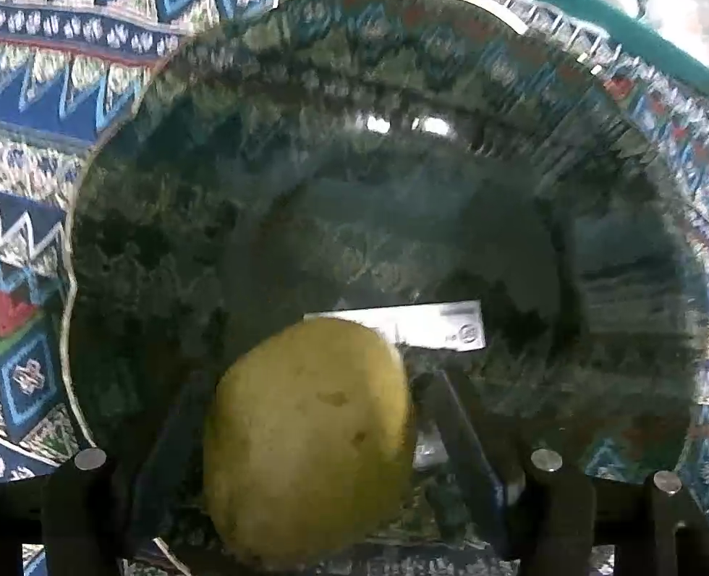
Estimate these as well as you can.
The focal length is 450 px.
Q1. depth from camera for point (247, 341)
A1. 0.163 m

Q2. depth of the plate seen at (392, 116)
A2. 0.188 m

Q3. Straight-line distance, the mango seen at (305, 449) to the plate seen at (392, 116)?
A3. 0.149 m

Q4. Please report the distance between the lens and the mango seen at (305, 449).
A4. 0.095 m

